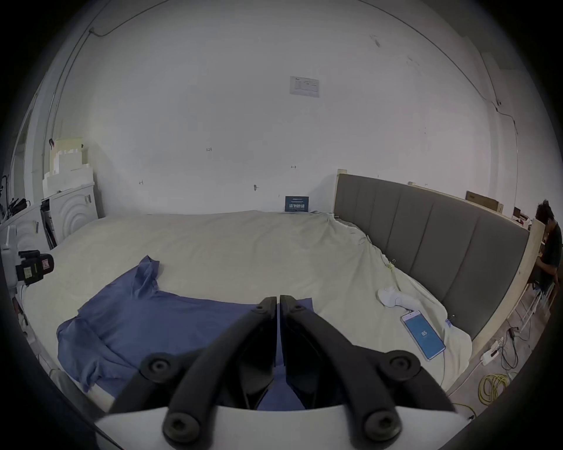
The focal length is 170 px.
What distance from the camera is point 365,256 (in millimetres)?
579

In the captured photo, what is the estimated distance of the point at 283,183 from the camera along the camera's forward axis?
1179mm

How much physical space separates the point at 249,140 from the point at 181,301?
3.442 ft

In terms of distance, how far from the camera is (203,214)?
1.14m

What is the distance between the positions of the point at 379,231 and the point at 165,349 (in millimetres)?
807

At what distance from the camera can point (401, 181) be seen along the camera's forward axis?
4.132 feet

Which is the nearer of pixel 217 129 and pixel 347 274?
pixel 347 274

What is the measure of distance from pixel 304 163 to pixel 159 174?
1.11 m

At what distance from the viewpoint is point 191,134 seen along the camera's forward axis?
97.3cm

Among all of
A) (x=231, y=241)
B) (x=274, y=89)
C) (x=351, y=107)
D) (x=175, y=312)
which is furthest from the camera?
(x=351, y=107)

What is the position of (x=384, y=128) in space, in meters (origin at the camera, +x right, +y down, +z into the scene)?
(0.872, -0.826, 1.081)

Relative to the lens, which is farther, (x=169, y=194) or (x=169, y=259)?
(x=169, y=194)

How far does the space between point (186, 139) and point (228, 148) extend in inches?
13.25

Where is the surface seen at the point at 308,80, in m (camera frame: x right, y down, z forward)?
(0.197, -1.072, 0.918)

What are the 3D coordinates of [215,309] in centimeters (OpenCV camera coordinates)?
(-16.3, 20.7, 35.6)

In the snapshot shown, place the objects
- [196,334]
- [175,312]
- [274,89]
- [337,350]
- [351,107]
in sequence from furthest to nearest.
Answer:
[351,107] → [274,89] → [175,312] → [196,334] → [337,350]

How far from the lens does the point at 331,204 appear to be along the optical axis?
4.158ft

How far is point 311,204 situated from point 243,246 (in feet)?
2.44

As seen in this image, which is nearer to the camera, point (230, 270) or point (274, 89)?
point (230, 270)

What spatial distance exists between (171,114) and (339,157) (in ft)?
4.33

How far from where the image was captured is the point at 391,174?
4.024 feet

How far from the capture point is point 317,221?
964 millimetres

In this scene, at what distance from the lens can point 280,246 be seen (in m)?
0.68
